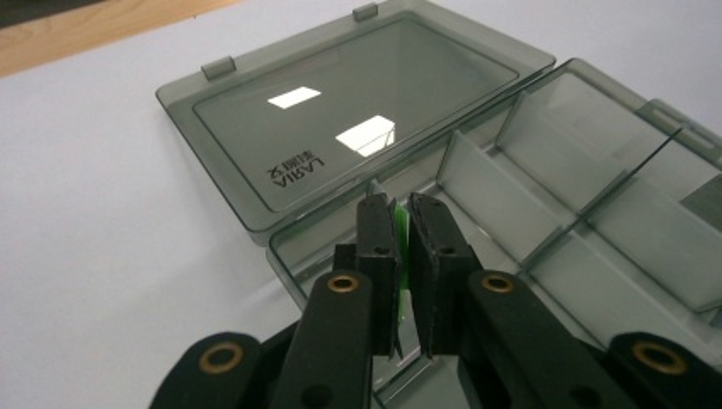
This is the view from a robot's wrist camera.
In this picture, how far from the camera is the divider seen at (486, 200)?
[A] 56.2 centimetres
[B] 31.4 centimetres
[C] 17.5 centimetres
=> C
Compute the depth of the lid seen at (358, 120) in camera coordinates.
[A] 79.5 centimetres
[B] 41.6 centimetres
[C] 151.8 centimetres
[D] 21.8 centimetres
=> D
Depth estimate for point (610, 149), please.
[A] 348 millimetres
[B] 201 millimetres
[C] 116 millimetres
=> B
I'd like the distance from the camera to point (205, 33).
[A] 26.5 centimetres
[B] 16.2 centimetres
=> A
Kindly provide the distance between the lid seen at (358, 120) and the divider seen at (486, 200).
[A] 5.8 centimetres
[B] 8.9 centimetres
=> B
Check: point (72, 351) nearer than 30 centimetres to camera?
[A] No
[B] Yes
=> B
